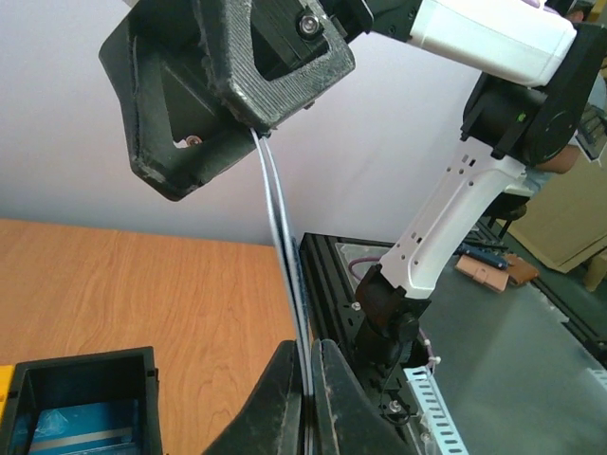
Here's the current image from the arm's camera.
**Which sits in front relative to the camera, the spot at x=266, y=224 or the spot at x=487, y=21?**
the spot at x=487, y=21

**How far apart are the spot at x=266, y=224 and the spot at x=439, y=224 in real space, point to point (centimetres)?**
~42 centimeters

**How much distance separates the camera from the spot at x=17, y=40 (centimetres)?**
~53 centimeters

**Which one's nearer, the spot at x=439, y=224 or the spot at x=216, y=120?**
the spot at x=216, y=120

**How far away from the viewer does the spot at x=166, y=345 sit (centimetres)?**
~49 centimeters

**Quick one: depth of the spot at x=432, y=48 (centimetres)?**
~26 centimeters

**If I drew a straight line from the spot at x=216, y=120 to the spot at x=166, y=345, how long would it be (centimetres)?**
~42 centimeters

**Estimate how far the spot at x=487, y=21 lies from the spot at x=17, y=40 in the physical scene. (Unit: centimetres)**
~62 centimeters

